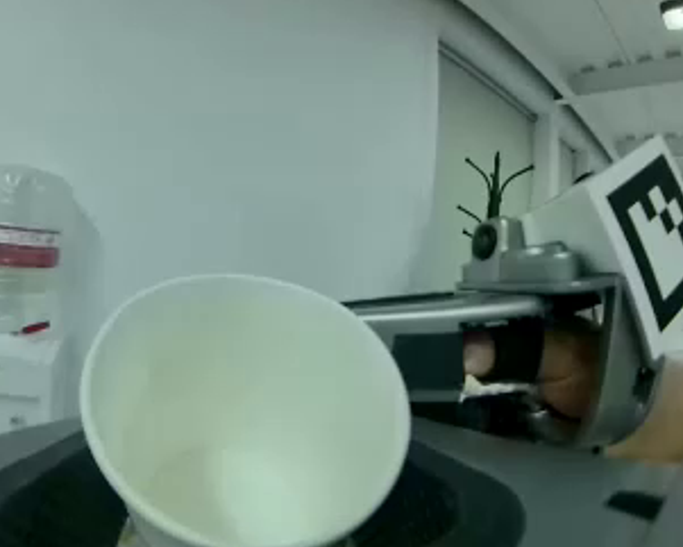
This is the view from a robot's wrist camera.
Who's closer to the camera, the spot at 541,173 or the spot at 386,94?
It's the spot at 386,94.
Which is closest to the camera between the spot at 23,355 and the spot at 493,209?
The spot at 23,355 sits closer.
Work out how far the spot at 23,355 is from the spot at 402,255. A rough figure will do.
I'd say 1.5 metres.
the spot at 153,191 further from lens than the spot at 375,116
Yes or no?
no
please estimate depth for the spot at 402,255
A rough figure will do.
It's 1.7 metres away.
